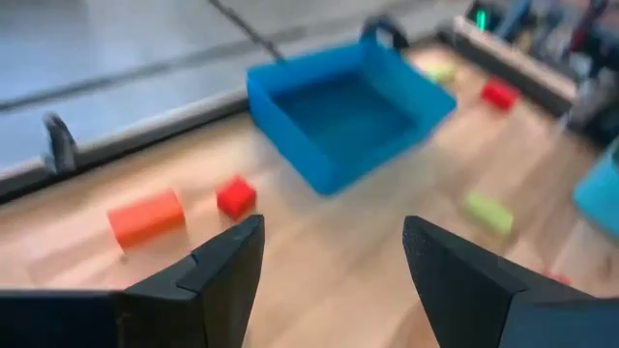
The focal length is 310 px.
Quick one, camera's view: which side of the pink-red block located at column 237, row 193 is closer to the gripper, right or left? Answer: right
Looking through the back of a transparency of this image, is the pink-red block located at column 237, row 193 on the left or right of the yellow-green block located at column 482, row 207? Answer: right
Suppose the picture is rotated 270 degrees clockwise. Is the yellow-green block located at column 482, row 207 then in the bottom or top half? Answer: top
